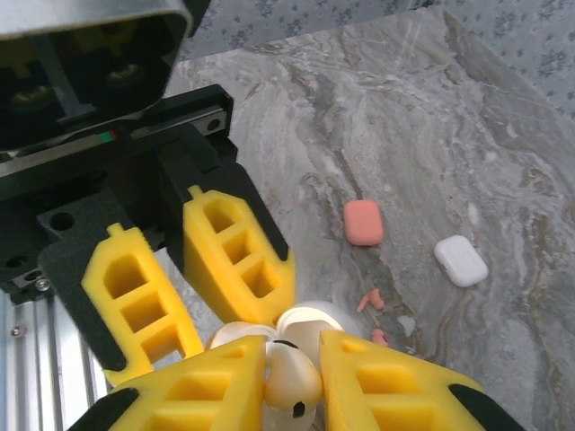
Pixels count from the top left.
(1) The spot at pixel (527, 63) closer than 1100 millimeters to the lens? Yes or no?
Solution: Yes
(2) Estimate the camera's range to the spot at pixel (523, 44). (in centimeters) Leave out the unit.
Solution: 60.0
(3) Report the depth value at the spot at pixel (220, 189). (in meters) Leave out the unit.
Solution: 0.117
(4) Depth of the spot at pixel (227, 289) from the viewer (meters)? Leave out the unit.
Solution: 0.111
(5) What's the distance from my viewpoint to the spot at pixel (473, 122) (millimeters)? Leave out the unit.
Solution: 540
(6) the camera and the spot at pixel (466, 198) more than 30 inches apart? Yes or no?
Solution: No
